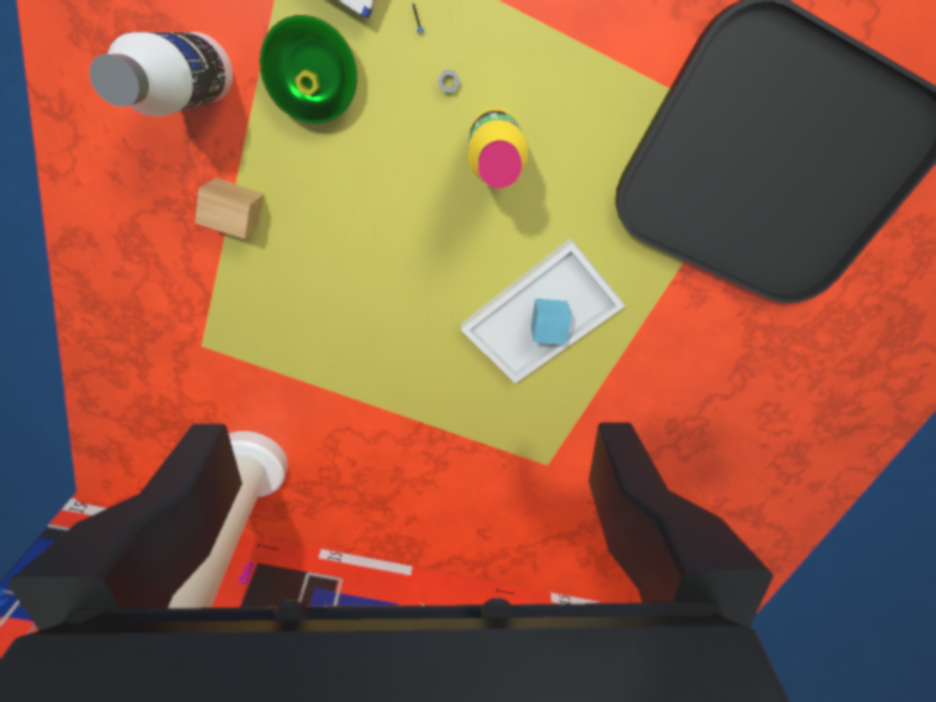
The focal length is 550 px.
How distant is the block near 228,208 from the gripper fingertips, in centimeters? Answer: 41.9
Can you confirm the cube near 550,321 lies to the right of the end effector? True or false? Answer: True
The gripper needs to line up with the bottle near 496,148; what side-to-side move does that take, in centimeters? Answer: 3.8 to the right
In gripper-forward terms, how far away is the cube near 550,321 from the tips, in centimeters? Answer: 36.2
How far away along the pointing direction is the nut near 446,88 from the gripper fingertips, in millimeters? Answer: 396
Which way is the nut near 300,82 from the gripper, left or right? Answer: left
